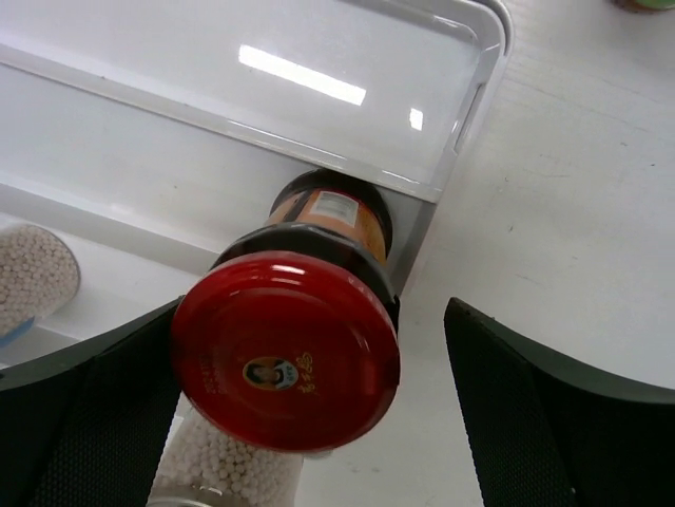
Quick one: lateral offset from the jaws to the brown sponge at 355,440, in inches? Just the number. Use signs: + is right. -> Can't see any brown sponge.
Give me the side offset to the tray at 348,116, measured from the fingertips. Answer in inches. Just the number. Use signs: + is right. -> +0.4
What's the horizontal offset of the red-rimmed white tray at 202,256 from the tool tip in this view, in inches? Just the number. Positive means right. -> Not in view.
